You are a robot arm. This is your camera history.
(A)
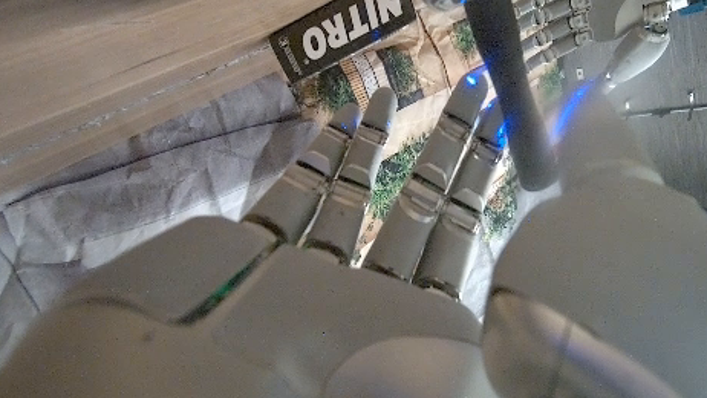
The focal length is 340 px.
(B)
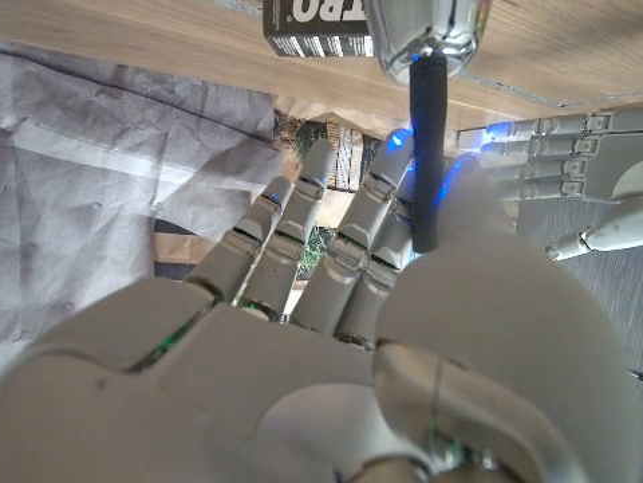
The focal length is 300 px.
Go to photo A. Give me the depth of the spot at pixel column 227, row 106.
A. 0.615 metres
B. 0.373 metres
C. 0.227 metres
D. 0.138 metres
A
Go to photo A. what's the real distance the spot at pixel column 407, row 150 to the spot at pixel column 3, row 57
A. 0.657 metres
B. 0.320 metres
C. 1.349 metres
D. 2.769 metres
A
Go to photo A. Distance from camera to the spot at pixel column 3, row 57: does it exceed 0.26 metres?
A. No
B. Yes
A
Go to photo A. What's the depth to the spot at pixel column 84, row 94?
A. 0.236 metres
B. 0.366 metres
A
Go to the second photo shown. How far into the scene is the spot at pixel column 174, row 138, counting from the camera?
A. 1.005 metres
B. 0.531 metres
B
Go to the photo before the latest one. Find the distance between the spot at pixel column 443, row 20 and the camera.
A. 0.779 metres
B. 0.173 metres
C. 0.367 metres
A
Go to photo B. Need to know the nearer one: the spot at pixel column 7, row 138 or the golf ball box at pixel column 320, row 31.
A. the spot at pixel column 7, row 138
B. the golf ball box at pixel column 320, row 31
B
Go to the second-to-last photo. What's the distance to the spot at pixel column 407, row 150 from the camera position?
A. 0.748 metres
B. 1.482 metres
A
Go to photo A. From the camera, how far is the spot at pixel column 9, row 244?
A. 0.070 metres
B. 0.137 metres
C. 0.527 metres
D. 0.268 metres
C
